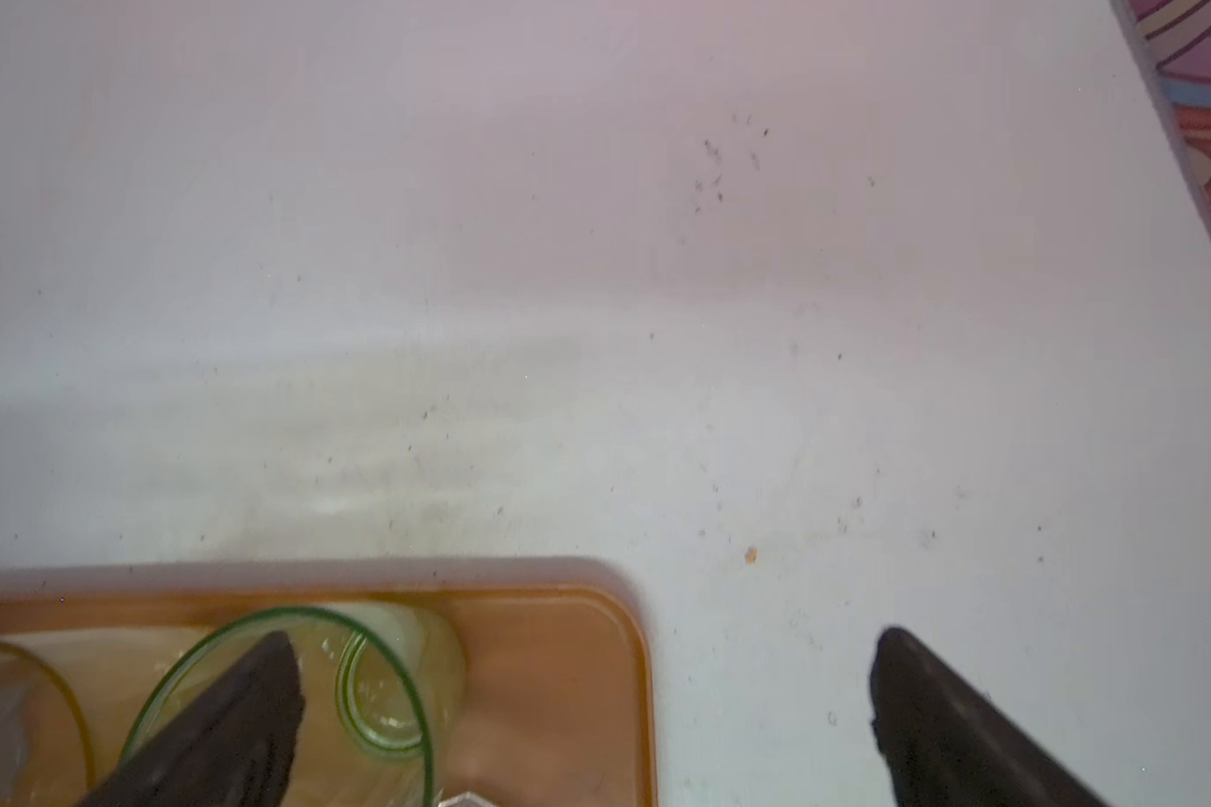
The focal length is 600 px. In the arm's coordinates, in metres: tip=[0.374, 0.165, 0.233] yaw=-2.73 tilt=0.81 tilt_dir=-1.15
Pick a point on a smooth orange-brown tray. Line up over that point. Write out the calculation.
Smooth orange-brown tray: pixel (552, 748)
Spot straight below the gripper: (569, 583)
Error right in the picture ≈ -0.007 m
Error up in the picture ≈ -0.067 m
Picture right, in the arm's axes = (cos(yaw), sin(yaw)) = (cos(-2.73), sin(-2.73)) = (-0.916, -0.400)
Picture up, in the arm's axes = (-sin(yaw), cos(yaw)) = (0.400, -0.916)
Move = error right * picture right + error up * picture up = -0.007 * (-0.916, -0.400) + (-0.067) * (0.400, -0.916) = (-0.020, 0.064) m
Target = tip + move = (0.374, 0.165) + (-0.020, 0.064) = (0.354, 0.229) m
Distance to move = sqrt((-0.020)^2 + 0.064^2) = 0.067 m
Lined up before the move (within 0.02 m)? 0.067 >= 0.02, so no
